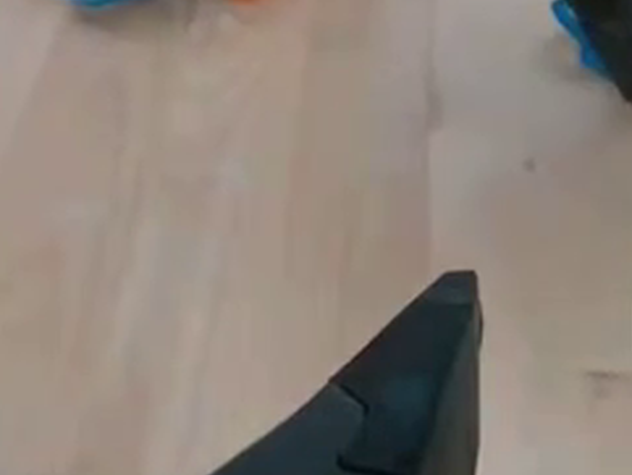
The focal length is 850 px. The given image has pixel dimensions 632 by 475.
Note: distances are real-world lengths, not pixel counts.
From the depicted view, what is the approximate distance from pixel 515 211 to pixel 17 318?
157 mm

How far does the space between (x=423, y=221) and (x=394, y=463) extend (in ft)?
0.740

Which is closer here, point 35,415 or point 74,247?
point 35,415

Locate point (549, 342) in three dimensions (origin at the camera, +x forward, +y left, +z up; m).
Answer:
(0.257, -0.072, -0.032)

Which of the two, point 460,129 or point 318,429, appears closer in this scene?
point 318,429

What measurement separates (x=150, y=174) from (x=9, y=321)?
6.4 cm

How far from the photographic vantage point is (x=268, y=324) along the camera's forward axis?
0.263 m

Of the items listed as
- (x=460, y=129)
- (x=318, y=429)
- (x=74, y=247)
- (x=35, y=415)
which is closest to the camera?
(x=318, y=429)

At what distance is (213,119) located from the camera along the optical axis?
0.314 metres

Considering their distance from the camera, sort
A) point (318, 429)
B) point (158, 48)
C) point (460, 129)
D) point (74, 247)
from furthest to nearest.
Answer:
point (158, 48), point (460, 129), point (74, 247), point (318, 429)

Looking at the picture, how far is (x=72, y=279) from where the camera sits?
0.273 meters

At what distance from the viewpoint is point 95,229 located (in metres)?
0.285

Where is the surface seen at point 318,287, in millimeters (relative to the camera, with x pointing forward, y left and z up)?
(271, -2, -15)

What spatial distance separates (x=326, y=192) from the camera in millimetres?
294

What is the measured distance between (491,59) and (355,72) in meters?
0.056

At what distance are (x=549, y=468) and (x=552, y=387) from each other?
0.082ft

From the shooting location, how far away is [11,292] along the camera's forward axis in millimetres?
271

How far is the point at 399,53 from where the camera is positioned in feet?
1.107

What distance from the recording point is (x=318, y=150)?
305 mm

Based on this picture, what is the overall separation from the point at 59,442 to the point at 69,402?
1.1cm

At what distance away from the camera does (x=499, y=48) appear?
340 mm

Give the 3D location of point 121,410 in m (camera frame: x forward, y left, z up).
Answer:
(0.248, 0.050, -0.046)
